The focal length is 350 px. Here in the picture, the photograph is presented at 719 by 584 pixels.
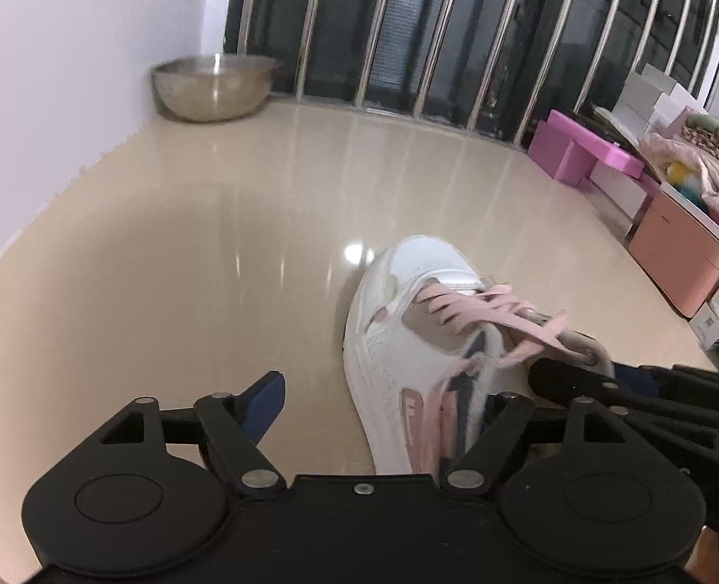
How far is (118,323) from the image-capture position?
0.627 ft

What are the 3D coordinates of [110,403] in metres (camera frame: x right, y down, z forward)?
(-0.141, 0.063, 0.152)

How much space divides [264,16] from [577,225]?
72.8cm

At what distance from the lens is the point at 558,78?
0.607m

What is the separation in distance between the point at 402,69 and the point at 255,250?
0.605 m

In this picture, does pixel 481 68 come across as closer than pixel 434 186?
No

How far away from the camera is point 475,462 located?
2.53 inches

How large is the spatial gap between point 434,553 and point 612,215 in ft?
2.359

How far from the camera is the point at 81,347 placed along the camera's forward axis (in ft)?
0.557

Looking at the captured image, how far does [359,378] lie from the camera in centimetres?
18.0

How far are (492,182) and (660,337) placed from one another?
0.345 metres

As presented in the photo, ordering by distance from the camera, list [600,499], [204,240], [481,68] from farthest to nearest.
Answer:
[481,68], [204,240], [600,499]

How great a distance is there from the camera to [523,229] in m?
0.402

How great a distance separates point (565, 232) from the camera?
43.2 cm

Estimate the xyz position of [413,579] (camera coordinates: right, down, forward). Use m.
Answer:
(0.007, 0.041, 0.037)

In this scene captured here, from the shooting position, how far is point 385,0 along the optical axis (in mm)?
491

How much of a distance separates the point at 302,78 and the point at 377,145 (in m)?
0.268

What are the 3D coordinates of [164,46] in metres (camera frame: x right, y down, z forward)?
(-0.354, -0.443, 0.434)

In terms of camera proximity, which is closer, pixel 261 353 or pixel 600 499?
pixel 600 499

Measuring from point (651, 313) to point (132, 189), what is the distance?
646 mm

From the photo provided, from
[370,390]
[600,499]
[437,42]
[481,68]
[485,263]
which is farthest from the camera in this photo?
[481,68]

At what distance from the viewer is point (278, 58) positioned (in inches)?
23.67

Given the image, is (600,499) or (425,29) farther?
(425,29)
